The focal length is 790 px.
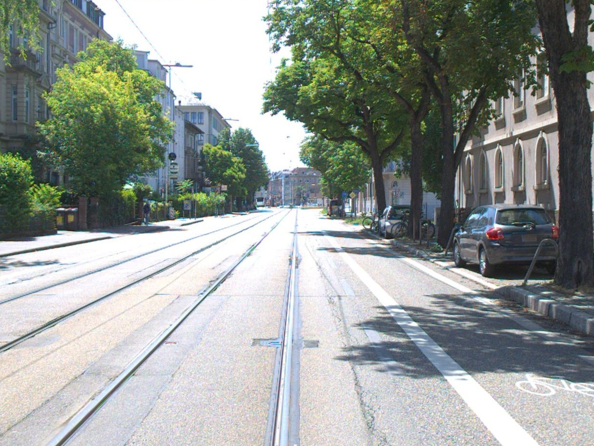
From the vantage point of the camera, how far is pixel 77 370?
732cm

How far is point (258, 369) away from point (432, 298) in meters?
5.91

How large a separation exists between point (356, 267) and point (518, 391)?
457 inches

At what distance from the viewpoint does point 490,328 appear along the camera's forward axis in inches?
397

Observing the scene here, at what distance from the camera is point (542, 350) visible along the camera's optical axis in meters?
8.61

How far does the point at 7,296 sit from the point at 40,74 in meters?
42.7

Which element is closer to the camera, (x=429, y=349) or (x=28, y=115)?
(x=429, y=349)

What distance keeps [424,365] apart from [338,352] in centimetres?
109

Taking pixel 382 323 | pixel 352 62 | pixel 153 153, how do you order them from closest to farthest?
pixel 382 323
pixel 352 62
pixel 153 153

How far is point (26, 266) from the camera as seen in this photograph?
759 inches

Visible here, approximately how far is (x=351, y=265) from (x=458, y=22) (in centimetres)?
784

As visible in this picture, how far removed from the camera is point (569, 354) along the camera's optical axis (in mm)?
8354

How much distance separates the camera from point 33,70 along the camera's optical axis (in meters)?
47.5

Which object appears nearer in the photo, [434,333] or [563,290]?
[434,333]

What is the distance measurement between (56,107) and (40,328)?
128ft

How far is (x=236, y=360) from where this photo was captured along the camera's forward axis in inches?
304

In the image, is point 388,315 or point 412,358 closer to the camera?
point 412,358

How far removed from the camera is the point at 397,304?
39.4 ft

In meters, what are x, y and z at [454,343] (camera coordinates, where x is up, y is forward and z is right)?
(-1.29, 8.87, 1.77)

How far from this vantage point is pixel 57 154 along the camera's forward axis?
44.1 m

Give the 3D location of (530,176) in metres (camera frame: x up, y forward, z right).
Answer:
(1.69, 29.97, 8.94)

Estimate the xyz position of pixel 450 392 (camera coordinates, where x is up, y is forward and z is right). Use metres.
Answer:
(-1.31, 6.40, 1.25)

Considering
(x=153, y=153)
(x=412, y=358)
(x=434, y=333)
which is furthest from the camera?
(x=153, y=153)
